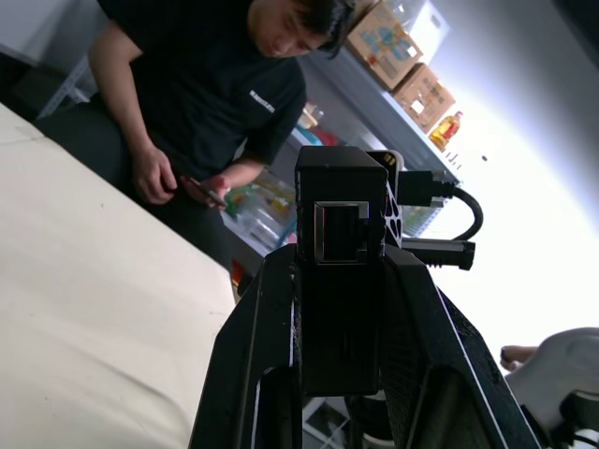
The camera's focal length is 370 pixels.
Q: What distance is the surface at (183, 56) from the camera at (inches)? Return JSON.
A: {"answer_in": 35.2}
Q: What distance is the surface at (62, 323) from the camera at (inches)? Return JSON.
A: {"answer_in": 11.1}
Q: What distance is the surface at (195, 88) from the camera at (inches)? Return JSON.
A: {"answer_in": 36.4}
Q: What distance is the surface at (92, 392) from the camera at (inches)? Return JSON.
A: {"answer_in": 9.8}
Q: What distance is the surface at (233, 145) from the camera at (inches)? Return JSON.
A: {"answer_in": 41.5}
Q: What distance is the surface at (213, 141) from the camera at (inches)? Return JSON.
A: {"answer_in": 39.4}
